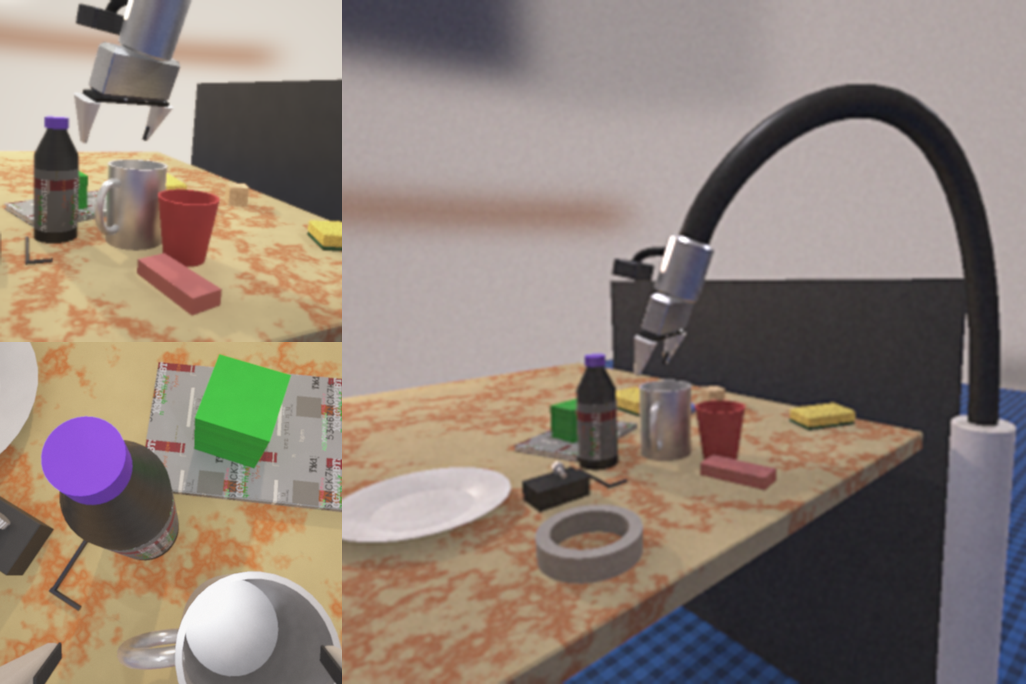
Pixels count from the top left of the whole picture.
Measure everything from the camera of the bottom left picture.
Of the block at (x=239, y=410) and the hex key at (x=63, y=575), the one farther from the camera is the hex key.
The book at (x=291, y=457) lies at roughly 0.26 m from the camera.
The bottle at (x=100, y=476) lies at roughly 0.11 m from the camera.
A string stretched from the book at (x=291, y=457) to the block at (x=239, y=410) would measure 0.08 m.
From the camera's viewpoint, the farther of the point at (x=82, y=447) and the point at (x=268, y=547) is the point at (x=268, y=547).
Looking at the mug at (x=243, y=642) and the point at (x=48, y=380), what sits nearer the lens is the mug at (x=243, y=642).
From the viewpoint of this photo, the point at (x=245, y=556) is 0.25 m away.
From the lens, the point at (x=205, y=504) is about 0.27 m away.
